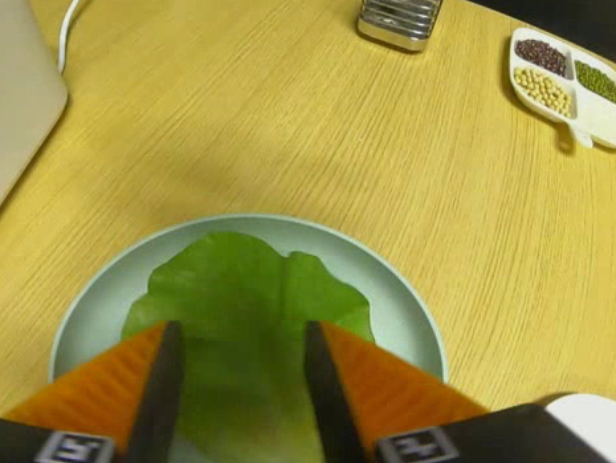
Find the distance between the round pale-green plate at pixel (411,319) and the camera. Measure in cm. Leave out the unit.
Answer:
23.7
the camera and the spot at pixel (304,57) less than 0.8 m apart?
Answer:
Yes
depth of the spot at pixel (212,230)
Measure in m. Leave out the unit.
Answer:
0.244
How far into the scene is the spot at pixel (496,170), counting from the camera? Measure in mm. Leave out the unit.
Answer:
329
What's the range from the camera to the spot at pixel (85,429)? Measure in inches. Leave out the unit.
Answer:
3.3
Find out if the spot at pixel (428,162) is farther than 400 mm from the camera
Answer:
No
